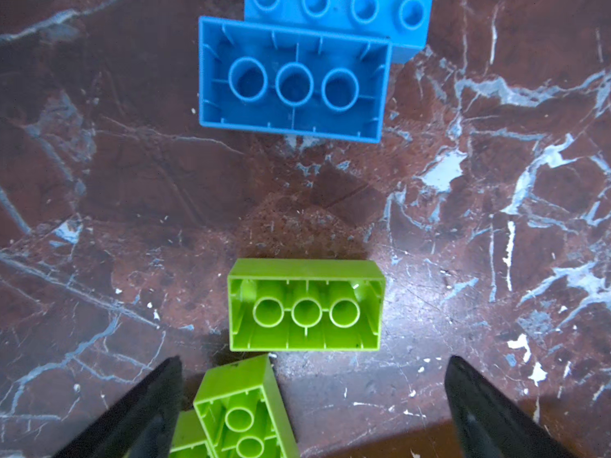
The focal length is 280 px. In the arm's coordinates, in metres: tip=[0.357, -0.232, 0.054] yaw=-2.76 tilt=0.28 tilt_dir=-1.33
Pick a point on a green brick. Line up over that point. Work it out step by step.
Green brick: pixel (302, 304)
Going straight down, the gripper lands at: (308, 335)
Error right in the picture: about -0.003 m
Error up in the picture: about 0.011 m
Picture right, in the arm's axes = (cos(yaw), sin(yaw)) = (cos(-2.76), sin(-2.76)) = (-0.928, -0.372)
Picture up, in the arm's axes = (-sin(yaw), cos(yaw)) = (0.372, -0.928)
Move = error right * picture right + error up * picture up = -0.003 * (-0.928, -0.372) + 0.011 * (0.372, -0.928) = (0.007, -0.009) m
Target = tip + move = (0.357, -0.232) + (0.007, -0.009) = (0.364, -0.241) m
Distance to move = sqrt(0.007^2 + (-0.009)^2) = 0.011 m
Lined up before the move (within 0.02 m)? 0.011 < 0.02, so yes
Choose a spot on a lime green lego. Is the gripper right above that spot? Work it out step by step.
Lime green lego: pixel (239, 406)
Going straight down, the gripper lands at: (308, 335)
Error right in the picture: about -0.031 m
Error up in the picture: about -0.034 m
Picture right, in the arm's axes = (cos(yaw), sin(yaw)) = (cos(-2.76), sin(-2.76)) = (-0.928, -0.372)
Picture up, in the arm's axes = (-sin(yaw), cos(yaw)) = (0.372, -0.928)
Move = error right * picture right + error up * picture up = -0.031 * (-0.928, -0.372) + (-0.034) * (0.372, -0.928) = (0.016, 0.043) m
Target = tip + move = (0.357, -0.232) + (0.016, 0.043) = (0.373, -0.189) m
Distance to move = sqrt(0.016^2 + 0.043^2) = 0.046 m
Lined up (within 0.02 m)? 0.046 >= 0.02, so no
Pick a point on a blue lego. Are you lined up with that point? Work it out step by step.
Blue lego: pixel (296, 81)
Going straight down, the gripper lands at: (308, 335)
Error right in the picture: about -0.005 m
Error up in the picture: about 0.093 m
Picture right, in the arm's axes = (cos(yaw), sin(yaw)) = (cos(-2.76), sin(-2.76)) = (-0.928, -0.372)
Picture up, in the arm's axes = (-sin(yaw), cos(yaw)) = (0.372, -0.928)
Move = error right * picture right + error up * picture up = -0.005 * (-0.928, -0.372) + 0.093 * (0.372, -0.928) = (0.039, -0.084) m
Target = tip + move = (0.357, -0.232) + (0.039, -0.084) = (0.396, -0.316) m
Distance to move = sqrt(0.039^2 + (-0.084)^2) = 0.093 m
Lined up (within 0.02 m)? 0.093 >= 0.02, so no
